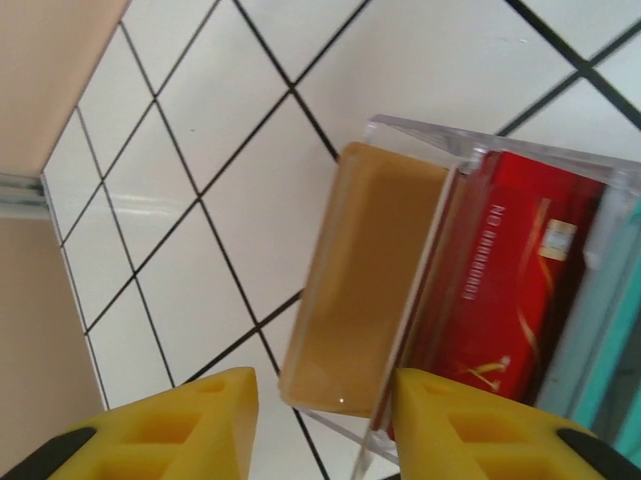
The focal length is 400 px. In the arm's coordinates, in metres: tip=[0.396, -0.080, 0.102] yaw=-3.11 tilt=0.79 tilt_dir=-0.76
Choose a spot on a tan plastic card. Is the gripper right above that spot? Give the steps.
Tan plastic card: pixel (361, 270)
Spot straight below the gripper: (386, 360)
Gap right in the image ≈ -0.005 m
Gap up in the image ≈ 0.027 m
Image right, in the arm's axes = (cos(yaw), sin(yaw)) = (cos(-3.11), sin(-3.11)) = (-1.000, -0.032)
Image up, in the arm's axes = (-sin(yaw), cos(yaw)) = (0.032, -1.000)
Move = gap right · image right + gap up · image up = -0.005 · (-1.000, -0.032) + 0.027 · (0.032, -1.000) = (0.006, -0.027) m
Goal = tip + move = (0.396, -0.080) + (0.006, -0.027) = (0.402, -0.107) m
Distance to move = √(0.006² + (-0.027)²) = 0.028 m
Lined up (within 0.02 m)? 0.028 ≥ 0.02, so no
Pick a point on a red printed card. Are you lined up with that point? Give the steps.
Red printed card: pixel (501, 291)
Spot straight below the gripper: (386, 360)
Gap right in the image ≈ 0.033 m
Gap up in the image ≈ 0.021 m
Image right, in the arm's axes = (cos(yaw), sin(yaw)) = (cos(-3.11), sin(-3.11)) = (-1.000, -0.032)
Image up, in the arm's axes = (-sin(yaw), cos(yaw)) = (0.032, -1.000)
Move = gap right · image right + gap up · image up = 0.033 · (-1.000, -0.032) + 0.021 · (0.032, -1.000) = (-0.032, -0.022) m
Goal = tip + move = (0.396, -0.080) + (-0.032, -0.022) = (0.364, -0.102) m
Distance to move = √((-0.032)² + (-0.022)²) = 0.039 m
Lined up (within 0.02 m)? 0.039 ≥ 0.02, so no
